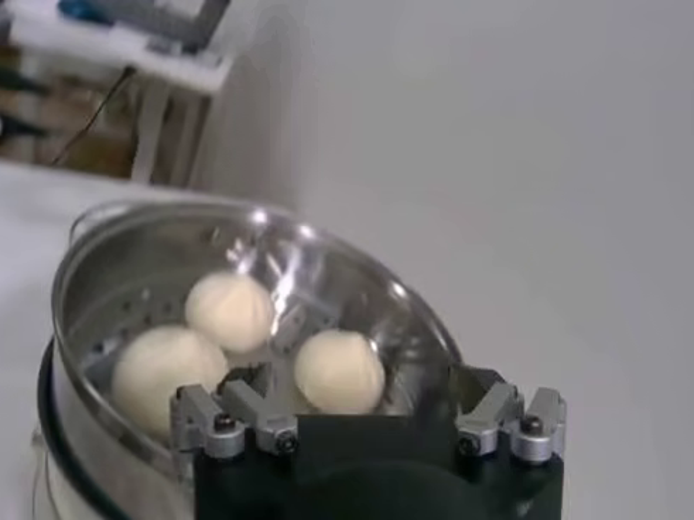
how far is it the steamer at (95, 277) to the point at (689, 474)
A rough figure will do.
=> About 0.52 m.
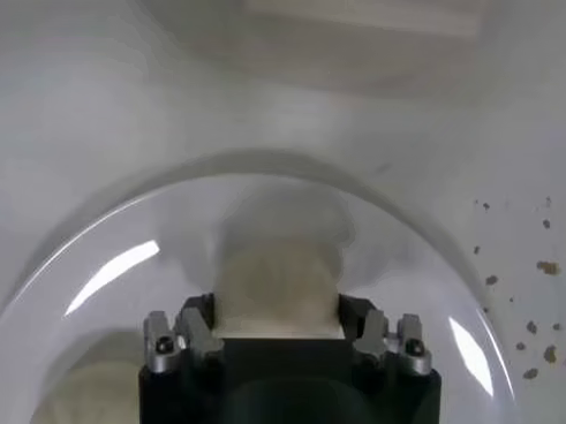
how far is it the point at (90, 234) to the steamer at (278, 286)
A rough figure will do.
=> About 0.11 m.
